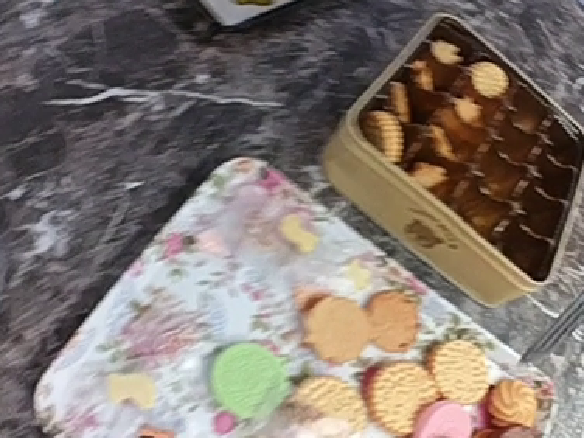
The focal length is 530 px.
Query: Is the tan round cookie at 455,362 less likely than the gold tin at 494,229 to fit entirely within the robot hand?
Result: no
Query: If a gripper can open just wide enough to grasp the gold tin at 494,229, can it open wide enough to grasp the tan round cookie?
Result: yes
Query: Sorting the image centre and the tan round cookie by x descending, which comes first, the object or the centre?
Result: the object
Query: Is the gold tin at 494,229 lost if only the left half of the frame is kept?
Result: yes
